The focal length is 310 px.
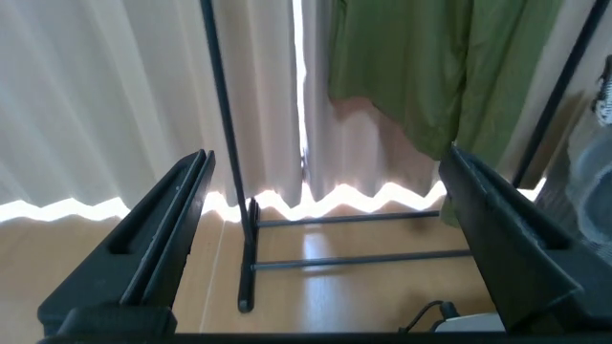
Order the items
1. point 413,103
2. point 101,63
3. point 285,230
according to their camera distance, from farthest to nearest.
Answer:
point 285,230 → point 101,63 → point 413,103

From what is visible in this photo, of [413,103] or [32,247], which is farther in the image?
[32,247]

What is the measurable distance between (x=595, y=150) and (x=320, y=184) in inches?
26.37

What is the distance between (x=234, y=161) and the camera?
29.96 inches

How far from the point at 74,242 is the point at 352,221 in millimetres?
911

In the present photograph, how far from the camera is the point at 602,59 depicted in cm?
78.9

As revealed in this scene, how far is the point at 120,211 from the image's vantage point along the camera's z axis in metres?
1.111

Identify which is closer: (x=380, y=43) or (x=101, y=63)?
(x=380, y=43)

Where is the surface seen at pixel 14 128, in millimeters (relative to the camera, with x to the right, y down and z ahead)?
(-841, -123, 914)

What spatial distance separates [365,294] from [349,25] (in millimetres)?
660

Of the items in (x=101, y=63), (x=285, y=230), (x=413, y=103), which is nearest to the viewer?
(x=413, y=103)

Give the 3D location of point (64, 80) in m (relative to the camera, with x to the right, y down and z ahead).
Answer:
(-0.619, -0.235, 0.814)

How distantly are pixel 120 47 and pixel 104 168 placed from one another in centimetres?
41.7

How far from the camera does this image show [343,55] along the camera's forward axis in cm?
71.2

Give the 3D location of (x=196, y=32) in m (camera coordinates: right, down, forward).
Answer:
(-0.247, -0.327, 0.734)

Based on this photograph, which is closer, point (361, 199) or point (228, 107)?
point (228, 107)

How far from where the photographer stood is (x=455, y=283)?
83.4 cm

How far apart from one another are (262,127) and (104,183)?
57.6 centimetres

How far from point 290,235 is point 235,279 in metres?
0.212

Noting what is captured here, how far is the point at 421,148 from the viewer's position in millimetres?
654

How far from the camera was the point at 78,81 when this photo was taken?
820mm

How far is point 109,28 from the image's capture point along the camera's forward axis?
74.6 centimetres

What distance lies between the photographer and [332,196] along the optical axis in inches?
42.43
